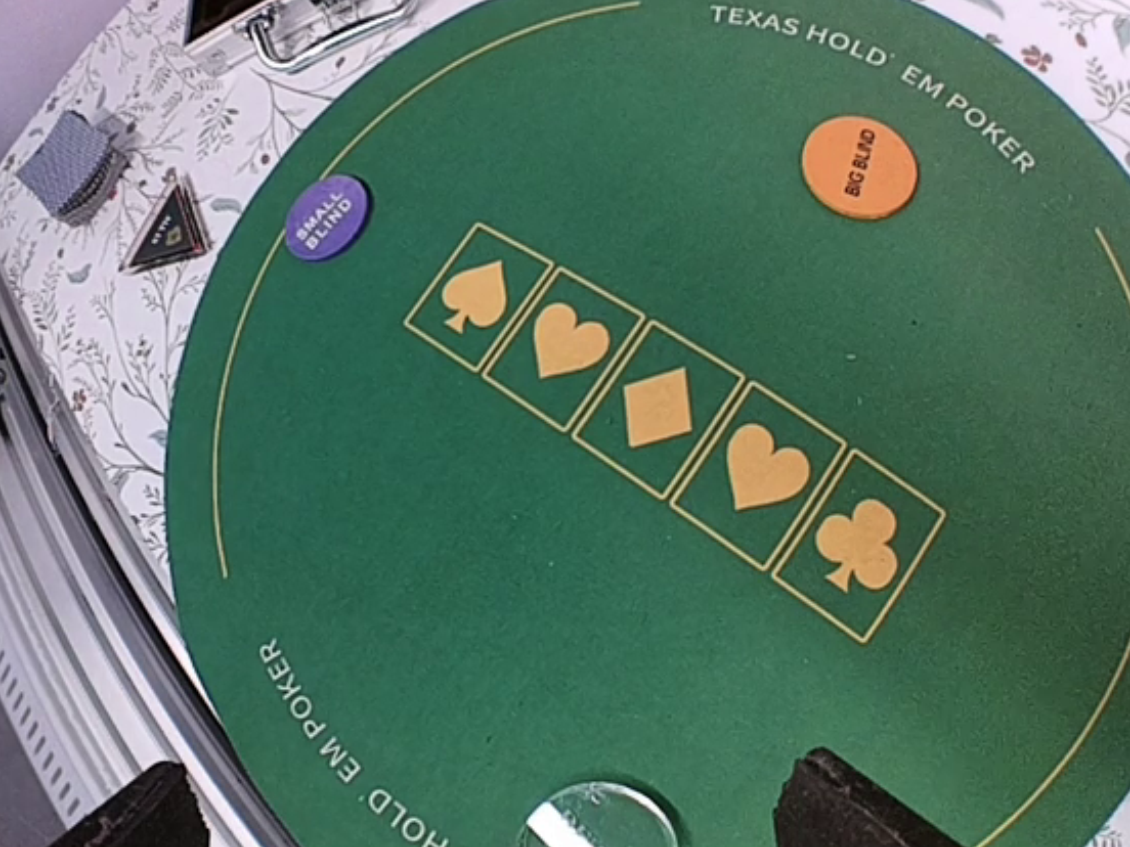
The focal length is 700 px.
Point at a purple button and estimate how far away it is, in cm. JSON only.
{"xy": [330, 215], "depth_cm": 32.0}
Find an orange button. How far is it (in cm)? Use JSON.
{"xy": [858, 166], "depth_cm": 23.8}
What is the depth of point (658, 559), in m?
0.244
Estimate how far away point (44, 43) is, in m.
0.490
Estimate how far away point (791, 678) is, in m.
0.219
